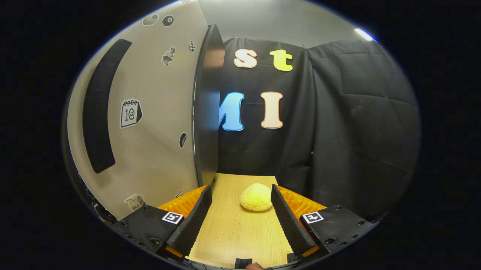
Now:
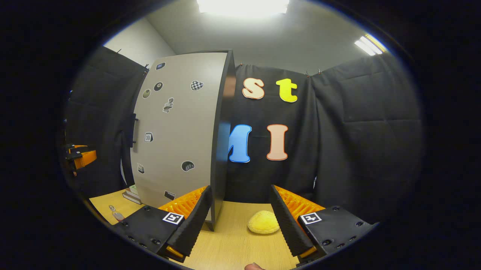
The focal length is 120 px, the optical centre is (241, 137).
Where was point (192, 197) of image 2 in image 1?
on the gripper
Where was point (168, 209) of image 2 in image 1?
on the gripper
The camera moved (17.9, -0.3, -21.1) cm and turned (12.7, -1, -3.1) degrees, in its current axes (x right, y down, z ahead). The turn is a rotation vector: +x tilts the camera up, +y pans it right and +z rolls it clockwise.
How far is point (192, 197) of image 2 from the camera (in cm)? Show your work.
Same point in image 1: it moves with the camera, so can't triangulate
Depth ≈ 11.1 cm
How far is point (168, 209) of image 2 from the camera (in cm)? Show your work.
Same point in image 1: it moves with the camera, so can't triangulate
Depth ≈ 7.6 cm
